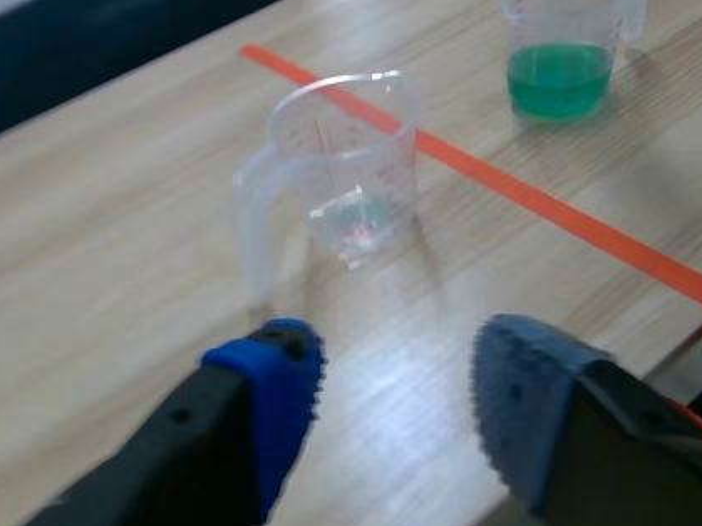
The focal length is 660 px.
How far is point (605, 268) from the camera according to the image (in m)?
0.391

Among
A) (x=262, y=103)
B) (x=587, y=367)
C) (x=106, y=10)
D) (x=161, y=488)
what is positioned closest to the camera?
(x=161, y=488)

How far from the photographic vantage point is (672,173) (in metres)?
0.444

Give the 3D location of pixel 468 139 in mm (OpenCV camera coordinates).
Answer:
(89, -93, 513)

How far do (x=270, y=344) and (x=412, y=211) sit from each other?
1.063 ft

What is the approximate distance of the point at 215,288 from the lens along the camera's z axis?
1.430ft

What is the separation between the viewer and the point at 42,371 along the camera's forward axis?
0.407 m

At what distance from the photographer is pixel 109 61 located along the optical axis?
28.63 inches

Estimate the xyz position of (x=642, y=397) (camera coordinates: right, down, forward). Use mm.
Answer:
(46, 21, 102)

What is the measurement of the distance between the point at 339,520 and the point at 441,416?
75 mm

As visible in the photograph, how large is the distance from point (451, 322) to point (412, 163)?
3.92 inches

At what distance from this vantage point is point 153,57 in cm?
75.1

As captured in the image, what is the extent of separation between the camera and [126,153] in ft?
1.927

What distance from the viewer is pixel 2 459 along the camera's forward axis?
14.18 inches

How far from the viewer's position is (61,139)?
627 mm

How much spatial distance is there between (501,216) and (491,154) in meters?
0.072

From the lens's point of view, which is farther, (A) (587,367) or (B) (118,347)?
(B) (118,347)

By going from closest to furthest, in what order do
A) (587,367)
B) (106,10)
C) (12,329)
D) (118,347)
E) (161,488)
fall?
1. (161,488)
2. (587,367)
3. (118,347)
4. (12,329)
5. (106,10)

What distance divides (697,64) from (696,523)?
1.786 ft

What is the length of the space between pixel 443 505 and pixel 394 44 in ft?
1.565

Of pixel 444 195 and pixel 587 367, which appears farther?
pixel 444 195

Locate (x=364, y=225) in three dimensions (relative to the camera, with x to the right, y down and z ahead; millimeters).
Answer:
(8, -23, 415)

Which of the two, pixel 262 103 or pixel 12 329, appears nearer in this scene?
pixel 12 329
